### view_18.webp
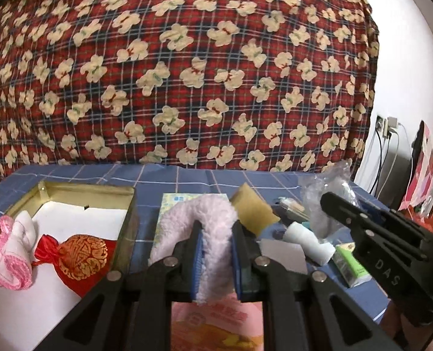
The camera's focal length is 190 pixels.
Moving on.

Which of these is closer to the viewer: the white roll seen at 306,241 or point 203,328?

point 203,328

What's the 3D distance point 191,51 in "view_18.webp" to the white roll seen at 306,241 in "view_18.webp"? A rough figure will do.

43 centimetres

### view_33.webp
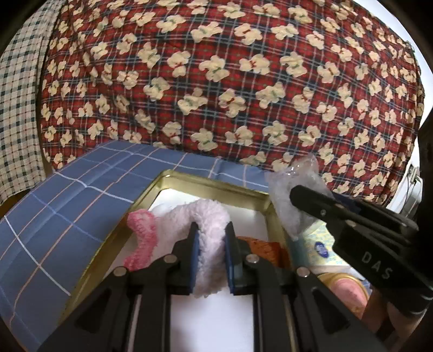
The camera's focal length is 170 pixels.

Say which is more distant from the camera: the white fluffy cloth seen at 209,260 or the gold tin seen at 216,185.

the gold tin

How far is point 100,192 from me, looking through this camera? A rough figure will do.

26 centimetres

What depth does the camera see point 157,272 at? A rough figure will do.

7 centimetres

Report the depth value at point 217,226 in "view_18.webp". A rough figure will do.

10 centimetres

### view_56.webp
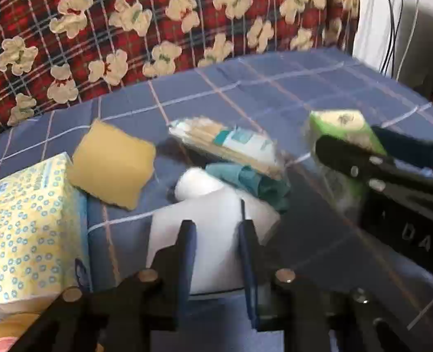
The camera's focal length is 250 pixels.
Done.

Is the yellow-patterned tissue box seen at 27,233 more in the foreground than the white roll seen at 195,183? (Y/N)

Y

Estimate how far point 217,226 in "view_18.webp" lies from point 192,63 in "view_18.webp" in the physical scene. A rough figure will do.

39 centimetres

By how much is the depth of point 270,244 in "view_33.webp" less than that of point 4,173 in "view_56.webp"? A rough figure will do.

7 centimetres

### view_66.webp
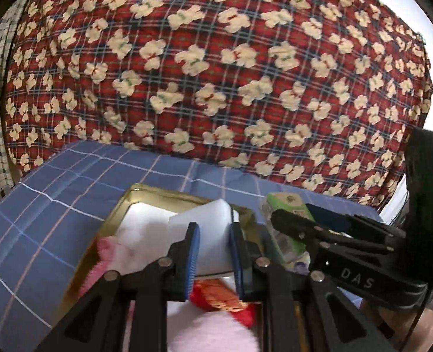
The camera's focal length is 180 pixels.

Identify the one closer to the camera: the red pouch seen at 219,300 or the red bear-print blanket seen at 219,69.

the red pouch

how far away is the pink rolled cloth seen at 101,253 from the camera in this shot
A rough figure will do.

15 centimetres

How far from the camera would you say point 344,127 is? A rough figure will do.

42 centimetres

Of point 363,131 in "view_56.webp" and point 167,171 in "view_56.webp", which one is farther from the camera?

point 167,171 in "view_56.webp"

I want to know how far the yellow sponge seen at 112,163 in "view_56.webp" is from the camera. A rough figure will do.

18 centimetres

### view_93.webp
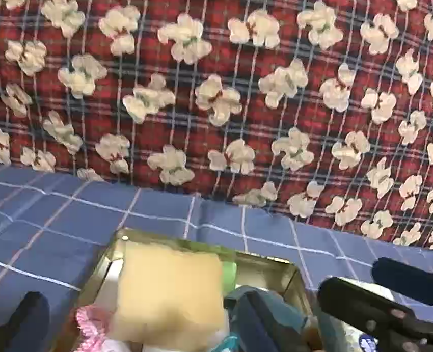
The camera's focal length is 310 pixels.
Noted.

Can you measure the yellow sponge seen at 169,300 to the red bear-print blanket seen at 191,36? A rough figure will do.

37 centimetres

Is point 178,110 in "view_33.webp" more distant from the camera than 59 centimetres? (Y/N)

N

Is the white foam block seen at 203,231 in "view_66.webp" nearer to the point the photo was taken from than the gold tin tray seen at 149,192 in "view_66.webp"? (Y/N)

Y

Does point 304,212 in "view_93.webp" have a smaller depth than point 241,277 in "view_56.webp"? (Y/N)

N

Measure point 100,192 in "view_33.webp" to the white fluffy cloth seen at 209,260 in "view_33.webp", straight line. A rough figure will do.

26 centimetres

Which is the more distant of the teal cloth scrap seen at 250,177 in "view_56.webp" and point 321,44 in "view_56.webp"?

point 321,44 in "view_56.webp"

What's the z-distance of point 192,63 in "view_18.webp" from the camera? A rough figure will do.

37 centimetres

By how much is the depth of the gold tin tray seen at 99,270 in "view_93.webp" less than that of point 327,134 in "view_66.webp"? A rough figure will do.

18 centimetres

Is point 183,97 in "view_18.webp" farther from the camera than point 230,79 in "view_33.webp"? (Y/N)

Y

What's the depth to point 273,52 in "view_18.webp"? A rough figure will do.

40 centimetres

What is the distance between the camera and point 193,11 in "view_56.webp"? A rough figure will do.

36 centimetres

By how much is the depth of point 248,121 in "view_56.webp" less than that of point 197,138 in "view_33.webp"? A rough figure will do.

16 centimetres

